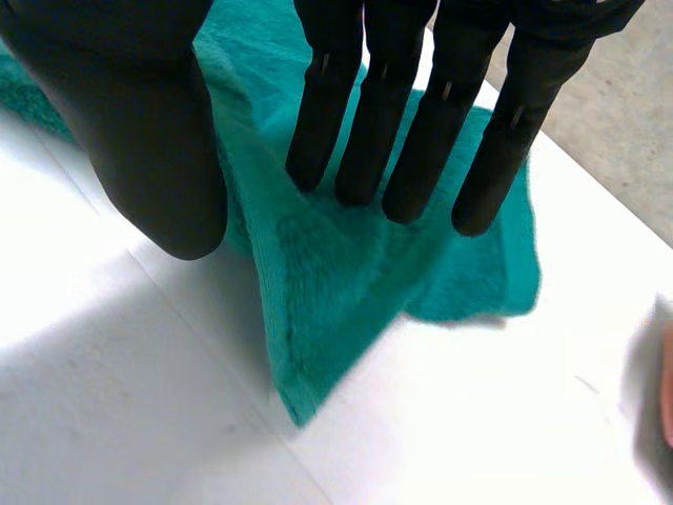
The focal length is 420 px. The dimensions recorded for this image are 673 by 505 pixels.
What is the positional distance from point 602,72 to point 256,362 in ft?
1.78

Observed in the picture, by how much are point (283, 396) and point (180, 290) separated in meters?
0.05

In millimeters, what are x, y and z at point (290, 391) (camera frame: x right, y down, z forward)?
(-14, 46, 134)

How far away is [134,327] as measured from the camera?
0.413 feet

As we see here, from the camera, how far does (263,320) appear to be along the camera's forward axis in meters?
0.15

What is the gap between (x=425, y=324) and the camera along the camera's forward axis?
0.621 feet

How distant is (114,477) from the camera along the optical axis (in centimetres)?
10.2

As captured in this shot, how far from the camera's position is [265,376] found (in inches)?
5.41

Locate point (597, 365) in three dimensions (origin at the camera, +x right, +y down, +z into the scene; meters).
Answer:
(0.155, 0.068, 0.241)

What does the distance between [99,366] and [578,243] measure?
35.7 centimetres

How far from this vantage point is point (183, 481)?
108 mm

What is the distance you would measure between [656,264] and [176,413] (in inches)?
18.99

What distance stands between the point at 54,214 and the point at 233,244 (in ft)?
0.20

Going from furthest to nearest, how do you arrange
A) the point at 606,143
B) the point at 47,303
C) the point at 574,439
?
the point at 606,143, the point at 574,439, the point at 47,303

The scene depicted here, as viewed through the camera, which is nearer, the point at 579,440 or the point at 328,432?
the point at 328,432

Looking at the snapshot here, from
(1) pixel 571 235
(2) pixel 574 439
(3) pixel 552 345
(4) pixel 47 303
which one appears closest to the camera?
(4) pixel 47 303

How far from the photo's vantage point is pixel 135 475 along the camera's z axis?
104 millimetres

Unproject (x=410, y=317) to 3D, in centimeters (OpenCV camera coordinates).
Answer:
(3.5, 3.1, 18.6)

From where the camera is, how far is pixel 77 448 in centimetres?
10.2

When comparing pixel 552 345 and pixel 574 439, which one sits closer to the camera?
pixel 574 439

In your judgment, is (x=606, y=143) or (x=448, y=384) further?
(x=606, y=143)

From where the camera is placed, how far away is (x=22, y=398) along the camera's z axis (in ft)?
0.34

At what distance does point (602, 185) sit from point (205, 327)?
0.55 m
